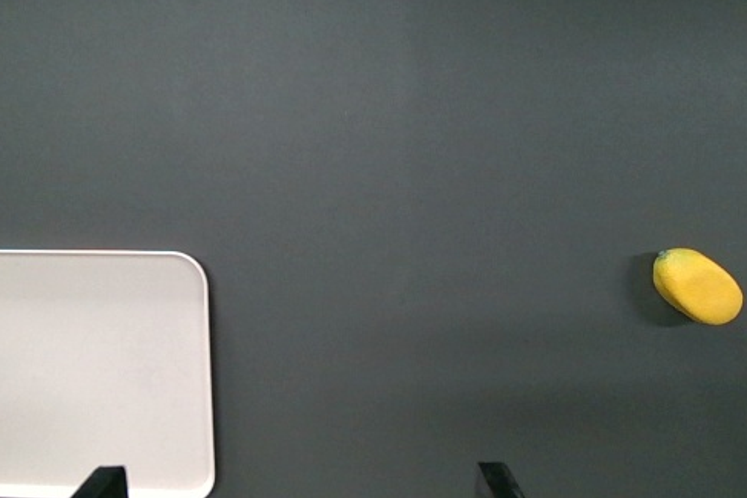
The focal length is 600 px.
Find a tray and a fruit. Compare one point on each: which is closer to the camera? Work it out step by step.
Tray: pixel (62, 374), depth ≈ 61.0 cm
Fruit: pixel (698, 285), depth ≈ 51.0 cm
Comparison: 51.0 < 61.0
Closer to the camera: fruit
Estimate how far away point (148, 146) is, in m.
0.57
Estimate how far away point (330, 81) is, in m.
0.55
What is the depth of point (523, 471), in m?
0.59
